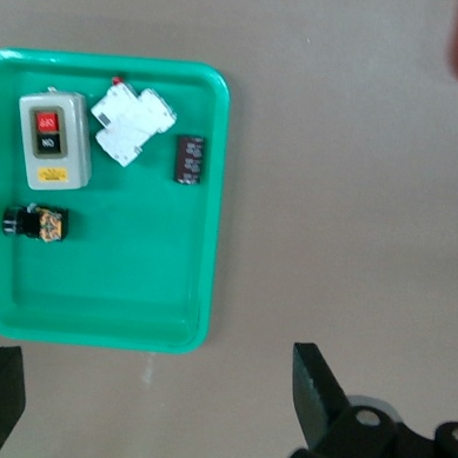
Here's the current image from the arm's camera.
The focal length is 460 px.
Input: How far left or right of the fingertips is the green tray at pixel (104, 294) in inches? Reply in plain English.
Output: To line the gripper up with the green tray at pixel (104, 294), it needs to move 3.7 inches left.
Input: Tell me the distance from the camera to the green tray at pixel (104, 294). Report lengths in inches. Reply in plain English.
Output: The distance between the lens and the green tray at pixel (104, 294) is 21.8 inches.
